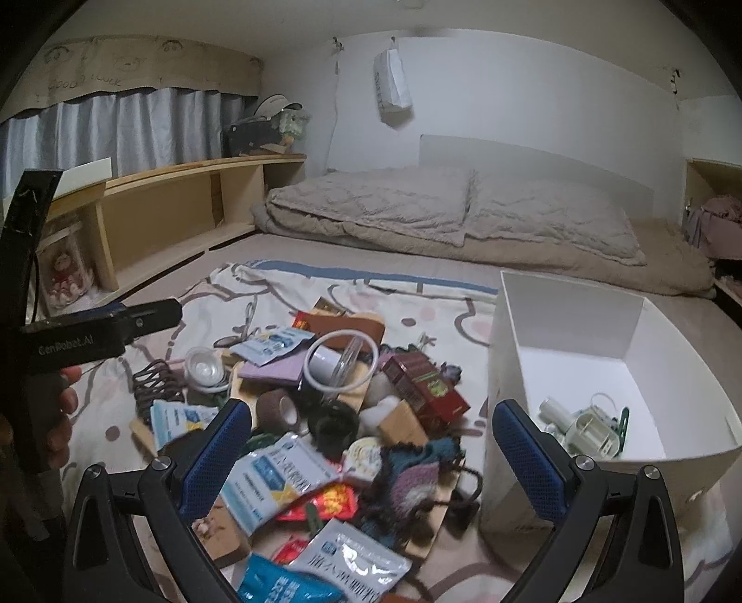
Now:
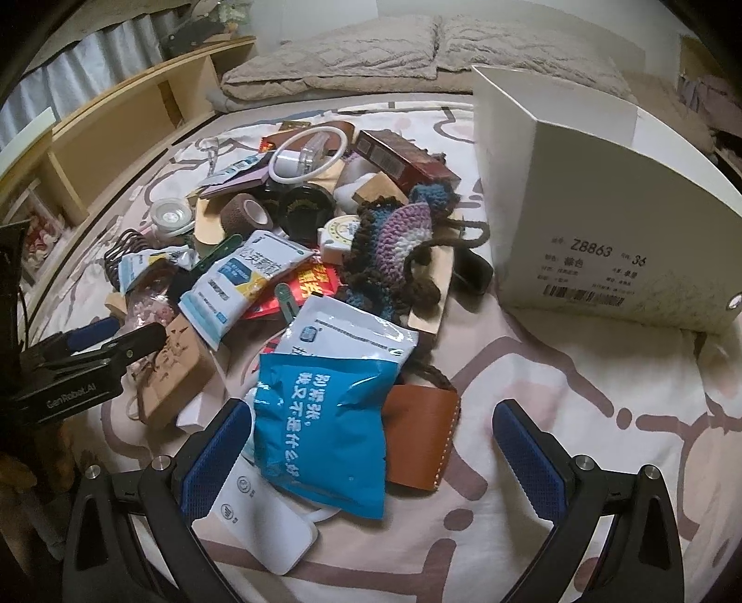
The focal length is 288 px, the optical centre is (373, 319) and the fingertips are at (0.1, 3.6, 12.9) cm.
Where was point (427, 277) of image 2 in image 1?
[426, 521]
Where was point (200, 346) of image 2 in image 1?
[237, 532]
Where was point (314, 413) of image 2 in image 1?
out of view
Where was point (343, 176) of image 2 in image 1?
[369, 391]
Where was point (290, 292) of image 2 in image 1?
[316, 509]
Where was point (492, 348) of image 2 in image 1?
[465, 570]
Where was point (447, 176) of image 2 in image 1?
[459, 410]
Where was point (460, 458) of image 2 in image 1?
out of view
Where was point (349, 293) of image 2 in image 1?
[364, 520]
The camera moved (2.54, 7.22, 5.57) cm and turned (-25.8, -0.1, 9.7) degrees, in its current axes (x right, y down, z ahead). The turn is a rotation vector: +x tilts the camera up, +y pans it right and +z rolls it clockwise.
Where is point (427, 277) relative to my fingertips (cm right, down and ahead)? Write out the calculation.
In image 1: (426, 521)
Lens distortion: too large to triangulate
Depth by eye ≈ 16.0 cm
Right of the camera = (x − centre x) × depth ÷ focal length = (427 − 373) × 16.0 ÷ 288 = 3.0 cm
Down from the camera = (y − centre y) × depth ÷ focal length = (277 − 319) × 16.0 ÷ 288 = -2.3 cm
Offset = (right, down, depth) − fingertips = (3.0, -2.3, 16.0) − (0.1, 3.6, 12.9) = (2.9, -5.9, 3.1) cm
Between the fingers? no
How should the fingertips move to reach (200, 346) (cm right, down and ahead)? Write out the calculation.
In image 1: (237, 532)
Lens distortion: large, but it mostly cancels out here
With the camera's turn undone = (237, 532) rotated by (25.8, 0.1, -9.7) degrees = (285, 389)
Parallax in x = 285 − 200 = 85 px
Pixels from centre = 285 − 373 = -88 px
Depth = (focal length × move right − pixels from centre × move ahead) ÷ parallax = (288 × 2.54 − (-88) × 5.57) ÷ 85 = (731.52 − (-490.16)) ÷ 85 = 1221.68 ÷ 85 = 14.4 cm
Right of the camera ≈ -10.1 cm
Down from the camera ≈ 1.6 cm
Offset = (right, down, depth) − fingertips = (-10.1, 1.6, 14.4) − (0.1, 3.6, 12.9) = (-10.2, -2.0, 1.5) cm
Between the fingers? no
